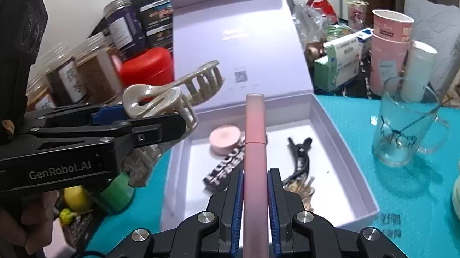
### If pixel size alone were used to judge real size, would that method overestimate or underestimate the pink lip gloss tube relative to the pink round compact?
overestimate

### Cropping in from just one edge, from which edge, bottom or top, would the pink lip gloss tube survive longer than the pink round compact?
top

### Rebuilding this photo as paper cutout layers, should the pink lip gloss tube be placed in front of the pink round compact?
yes

